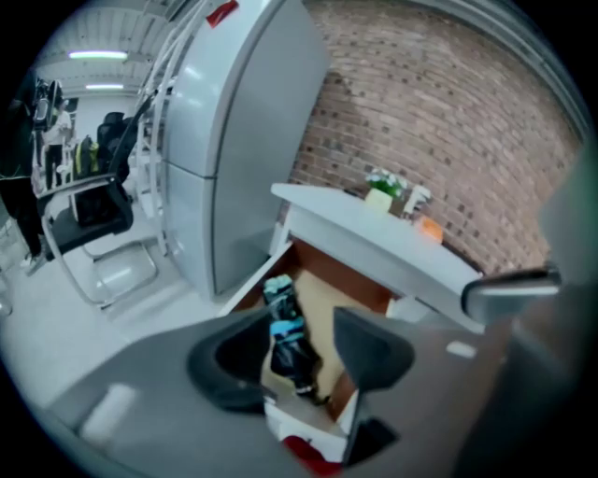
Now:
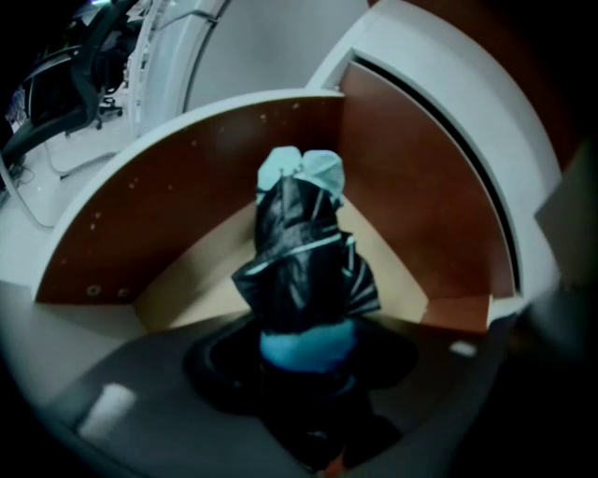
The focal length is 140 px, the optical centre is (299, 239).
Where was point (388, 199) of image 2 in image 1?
[322, 272]
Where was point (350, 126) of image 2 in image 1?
[299, 251]
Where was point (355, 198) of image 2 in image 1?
[312, 273]
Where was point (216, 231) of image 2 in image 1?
[260, 301]
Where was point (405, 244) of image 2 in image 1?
[339, 287]
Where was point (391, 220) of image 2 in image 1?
[328, 279]
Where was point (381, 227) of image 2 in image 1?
[327, 282]
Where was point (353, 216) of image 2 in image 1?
[313, 281]
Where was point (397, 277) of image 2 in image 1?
[340, 303]
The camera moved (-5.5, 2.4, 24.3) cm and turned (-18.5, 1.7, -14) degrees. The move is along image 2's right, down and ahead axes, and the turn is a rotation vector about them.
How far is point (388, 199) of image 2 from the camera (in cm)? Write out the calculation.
Same point in image 1: (322, 272)
Lens distortion: too large to triangulate
Estimated depth: about 13.7 cm
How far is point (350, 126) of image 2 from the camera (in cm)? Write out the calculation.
Same point in image 1: (299, 251)
Lens distortion: too large to triangulate
Estimated depth: about 11.0 cm
